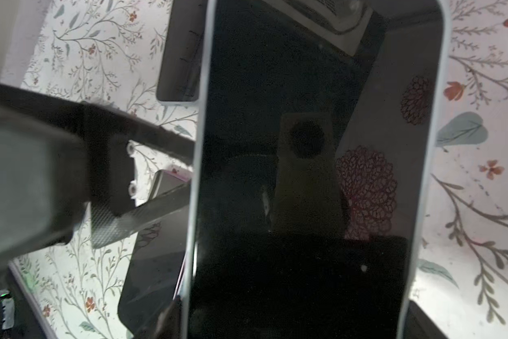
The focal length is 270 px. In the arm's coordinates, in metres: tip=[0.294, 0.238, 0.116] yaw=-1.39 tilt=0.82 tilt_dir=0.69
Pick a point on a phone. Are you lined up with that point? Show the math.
Phone: at (324, 74)
Where the gripper would land if it went straight down: (288, 316)
Error right in the picture ≈ 0.022 m
Error up in the picture ≈ 0.071 m
Picture right, in the arm's axes = (cos(yaw), sin(yaw)) = (cos(-1.39), sin(-1.39)) = (0.180, -0.984)
Picture up, in the arm's axes = (-sin(yaw), cos(yaw)) = (0.984, 0.180)
Move = error right × picture right + error up × picture up = 0.022 × (0.180, -0.984) + 0.071 × (0.984, 0.180) = (0.074, -0.009) m
Goal = tip + move = (0.294, 0.238) + (0.074, -0.009) = (0.368, 0.229) m
Length of the move = √(0.074² + (-0.009)²) = 0.075 m
Lined up (within 0.02 m)? 0.075 ≥ 0.02, so no
